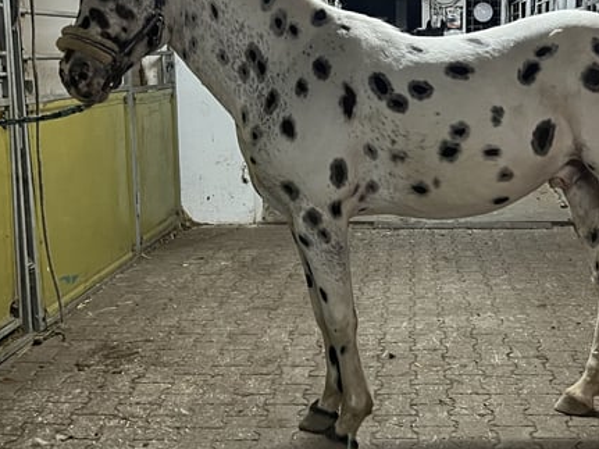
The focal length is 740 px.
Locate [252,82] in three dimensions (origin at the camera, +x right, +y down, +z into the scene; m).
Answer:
(-0.14, -0.44, 2.30)

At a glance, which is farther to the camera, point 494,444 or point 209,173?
point 209,173

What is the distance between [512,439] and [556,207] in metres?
4.33

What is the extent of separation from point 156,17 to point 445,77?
2.95 feet

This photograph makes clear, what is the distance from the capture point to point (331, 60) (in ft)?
7.40

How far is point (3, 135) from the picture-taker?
3.46 meters

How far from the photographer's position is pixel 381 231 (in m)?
5.66

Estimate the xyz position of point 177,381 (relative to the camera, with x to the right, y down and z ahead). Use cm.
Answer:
(-48, 63, 308)

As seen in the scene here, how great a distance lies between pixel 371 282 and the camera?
434cm

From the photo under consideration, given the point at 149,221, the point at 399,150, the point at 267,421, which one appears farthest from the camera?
the point at 149,221

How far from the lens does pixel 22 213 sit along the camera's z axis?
3581mm

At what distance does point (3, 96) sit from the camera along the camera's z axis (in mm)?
3464

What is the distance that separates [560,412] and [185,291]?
236 centimetres

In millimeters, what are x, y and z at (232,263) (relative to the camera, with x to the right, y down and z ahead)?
(-422, 247, 4878)

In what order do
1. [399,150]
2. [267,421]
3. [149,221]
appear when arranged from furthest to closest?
[149,221] → [267,421] → [399,150]

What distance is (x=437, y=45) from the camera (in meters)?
2.33

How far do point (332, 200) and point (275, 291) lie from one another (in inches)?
80.9

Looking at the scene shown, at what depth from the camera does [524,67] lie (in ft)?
7.34

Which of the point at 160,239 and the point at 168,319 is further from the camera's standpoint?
the point at 160,239

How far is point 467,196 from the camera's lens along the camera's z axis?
2335mm

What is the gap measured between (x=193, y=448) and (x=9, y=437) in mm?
656

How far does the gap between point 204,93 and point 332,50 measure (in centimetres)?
373
